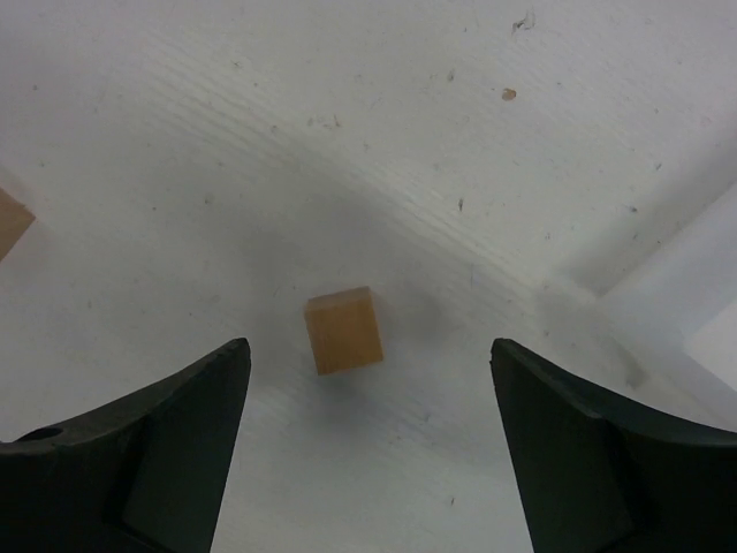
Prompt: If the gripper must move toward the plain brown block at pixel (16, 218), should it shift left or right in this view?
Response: Left.

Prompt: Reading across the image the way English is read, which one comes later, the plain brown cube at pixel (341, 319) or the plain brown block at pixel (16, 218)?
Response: The plain brown cube.

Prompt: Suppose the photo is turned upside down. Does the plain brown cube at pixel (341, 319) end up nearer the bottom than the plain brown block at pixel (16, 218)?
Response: No.

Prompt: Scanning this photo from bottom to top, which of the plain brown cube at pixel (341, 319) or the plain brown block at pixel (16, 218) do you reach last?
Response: The plain brown block.

